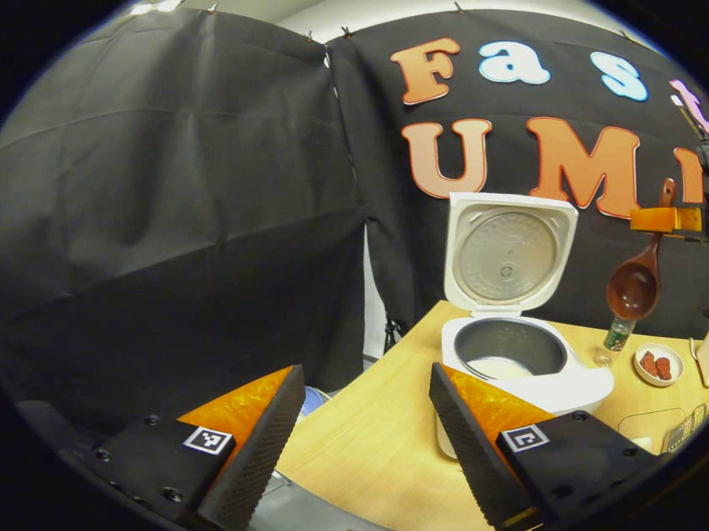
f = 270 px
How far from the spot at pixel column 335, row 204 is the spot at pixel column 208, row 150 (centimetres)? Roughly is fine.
52 centimetres
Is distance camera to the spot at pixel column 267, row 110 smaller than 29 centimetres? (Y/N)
N
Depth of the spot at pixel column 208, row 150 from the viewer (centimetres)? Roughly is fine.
53 centimetres
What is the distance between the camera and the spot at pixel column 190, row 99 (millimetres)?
450 millimetres
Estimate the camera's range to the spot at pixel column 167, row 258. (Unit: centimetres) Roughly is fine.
47 centimetres
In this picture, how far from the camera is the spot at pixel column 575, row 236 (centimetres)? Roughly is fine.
57 centimetres
